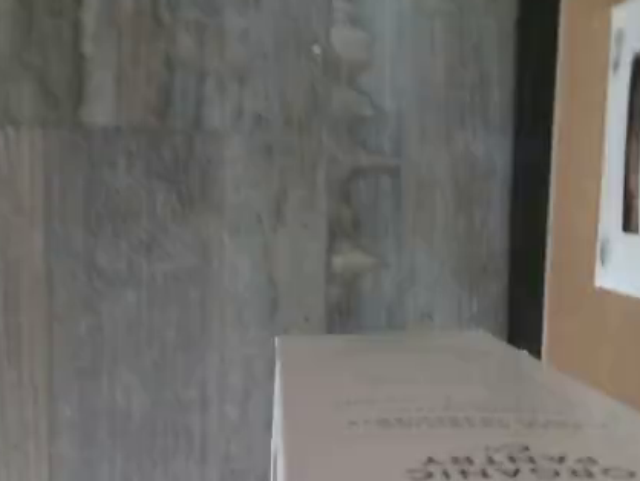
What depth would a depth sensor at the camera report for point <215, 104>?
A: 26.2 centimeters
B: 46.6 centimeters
B
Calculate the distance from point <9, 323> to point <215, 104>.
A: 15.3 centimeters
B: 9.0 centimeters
A
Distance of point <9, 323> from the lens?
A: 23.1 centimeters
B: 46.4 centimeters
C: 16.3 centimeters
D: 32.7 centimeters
B
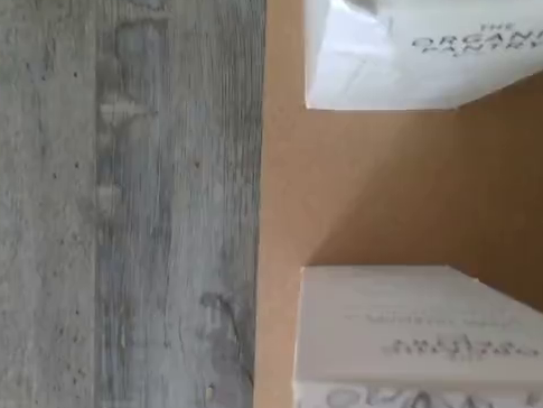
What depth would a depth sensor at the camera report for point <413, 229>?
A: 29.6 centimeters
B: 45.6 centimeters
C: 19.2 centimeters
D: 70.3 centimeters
A
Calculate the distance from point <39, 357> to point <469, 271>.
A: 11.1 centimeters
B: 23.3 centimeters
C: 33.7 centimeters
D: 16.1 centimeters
B
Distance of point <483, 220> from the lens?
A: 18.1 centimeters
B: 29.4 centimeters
B
